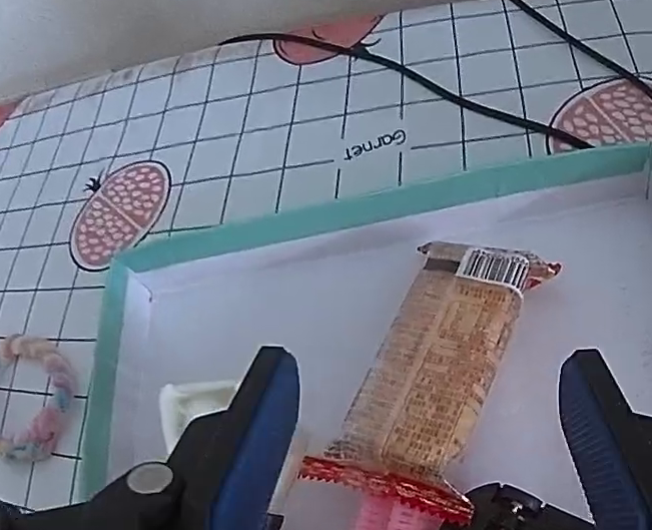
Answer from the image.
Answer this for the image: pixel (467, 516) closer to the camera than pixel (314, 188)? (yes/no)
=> yes
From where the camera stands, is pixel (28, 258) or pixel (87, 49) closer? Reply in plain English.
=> For pixel (28, 258) versus pixel (87, 49), closer to the camera is pixel (28, 258).
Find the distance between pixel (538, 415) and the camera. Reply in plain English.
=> The camera sees pixel (538, 415) at a depth of 0.198 m.
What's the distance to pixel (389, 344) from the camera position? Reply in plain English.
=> Relative to the camera, pixel (389, 344) sits at a depth of 0.203 m.
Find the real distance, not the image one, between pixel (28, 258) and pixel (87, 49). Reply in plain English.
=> The real-world distance between pixel (28, 258) and pixel (87, 49) is approximately 0.235 m.
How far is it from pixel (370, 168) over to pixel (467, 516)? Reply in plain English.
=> In the real scene, pixel (370, 168) and pixel (467, 516) are separated by 0.167 m, point to point.
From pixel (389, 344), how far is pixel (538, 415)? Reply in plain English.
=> As the crow flies, pixel (389, 344) to pixel (538, 415) is 0.057 m.
